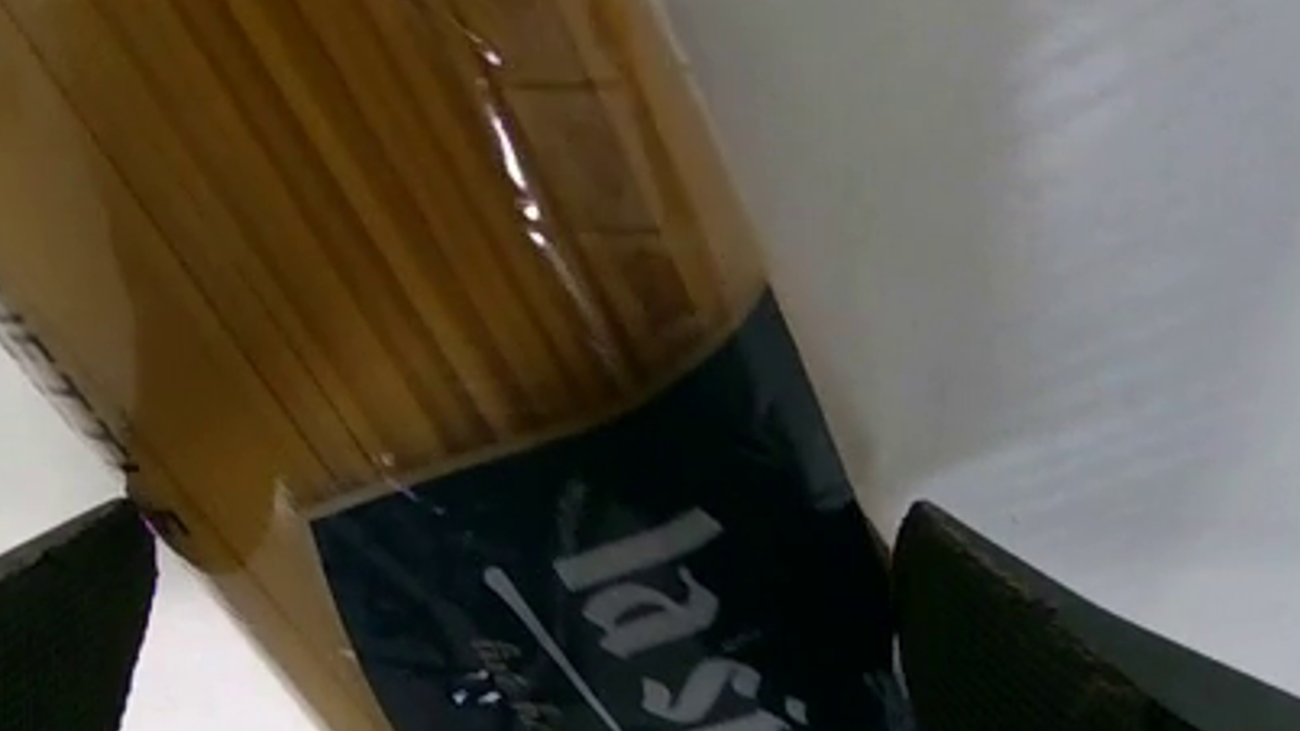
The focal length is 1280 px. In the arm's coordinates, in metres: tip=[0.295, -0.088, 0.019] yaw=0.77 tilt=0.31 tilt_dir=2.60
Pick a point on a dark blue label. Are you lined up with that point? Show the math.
Dark blue label: at (619, 629)
Going straight down, the gripper lands at: (514, 516)
Error right in the picture ≈ 0.013 m
Error up in the picture ≈ 0.002 m
Picture right, in the arm's axes = (cos(yaw), sin(yaw)) = (cos(0.77), sin(0.77)) = (0.718, 0.696)
Picture up, in the arm's axes = (-sin(yaw), cos(yaw)) = (-0.696, 0.718)
Move = error right × picture right + error up × picture up = 0.013 × (0.718, 0.696) + 0.002 × (-0.696, 0.718) = (0.008, 0.010) m
Target = tip + move = (0.295, -0.088) + (0.008, 0.010) = (0.303, -0.078) m
Length of the move = √(0.008² + 0.010²) = 0.013 m
Lined up (within 0.02 m)? 0.013 < 0.02, so yes
